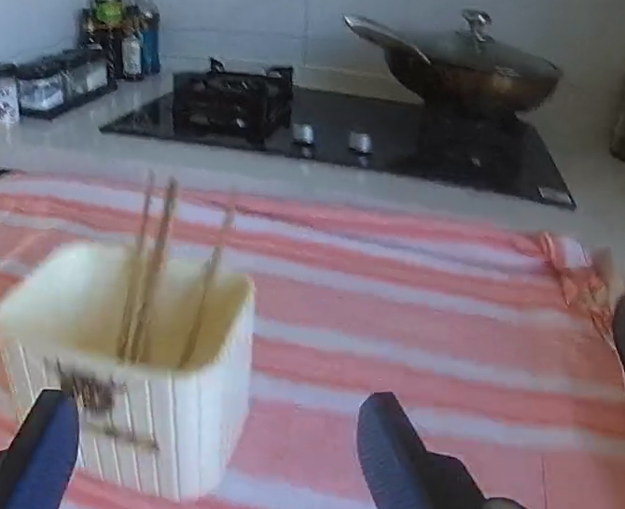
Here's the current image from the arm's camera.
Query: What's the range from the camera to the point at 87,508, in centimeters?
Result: I'd say 36.0cm.
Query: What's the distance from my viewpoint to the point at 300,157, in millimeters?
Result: Looks like 847mm.
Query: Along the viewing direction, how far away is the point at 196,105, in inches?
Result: That's 39.3in.
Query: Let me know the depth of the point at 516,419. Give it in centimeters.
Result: Depth: 48.2cm.
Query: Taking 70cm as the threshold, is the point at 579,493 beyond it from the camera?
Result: Nope
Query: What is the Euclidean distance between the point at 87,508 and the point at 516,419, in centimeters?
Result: About 36.6cm, straight-line.
